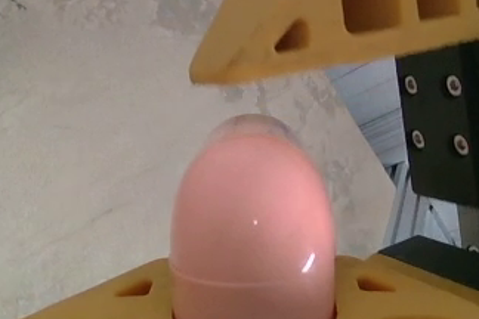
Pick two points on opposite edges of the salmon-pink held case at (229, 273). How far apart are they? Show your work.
Physical size ≈ 2.1 cm
Edges: (172, 273), (334, 273)
Size in the image = 334 − 172 = 162 px
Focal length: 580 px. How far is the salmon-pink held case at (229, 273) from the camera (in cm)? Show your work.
Depth = focal length × physical size / size in the image = 580 × 2.1 / 162 = 7.5 cm
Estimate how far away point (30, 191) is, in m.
0.312
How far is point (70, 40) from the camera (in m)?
0.386
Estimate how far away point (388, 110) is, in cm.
77.7
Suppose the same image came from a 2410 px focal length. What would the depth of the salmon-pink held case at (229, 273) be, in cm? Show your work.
Depth = focal length × physical size / size in the image = 2410 × 2.1 / 162 = 31.2 cm
